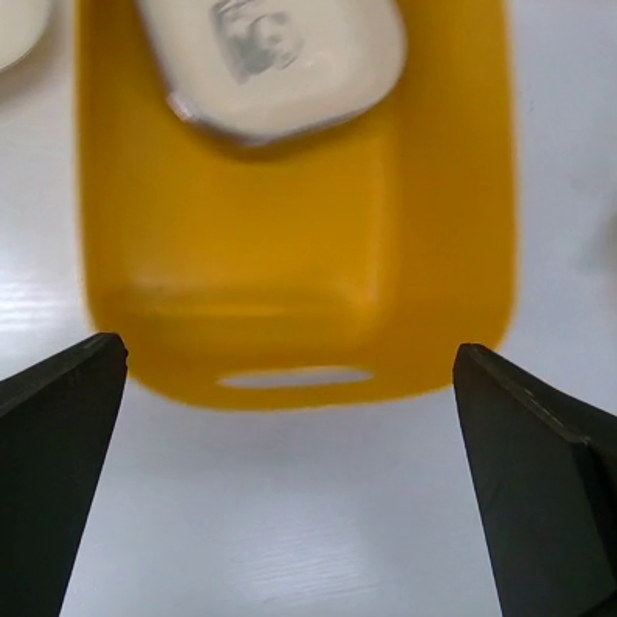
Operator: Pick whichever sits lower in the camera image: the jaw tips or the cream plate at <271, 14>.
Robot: The jaw tips
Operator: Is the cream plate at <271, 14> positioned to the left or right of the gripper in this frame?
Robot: Left
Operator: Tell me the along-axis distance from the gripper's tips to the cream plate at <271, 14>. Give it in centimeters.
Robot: Approximately 27.1 cm
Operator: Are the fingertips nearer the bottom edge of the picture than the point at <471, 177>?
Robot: Yes
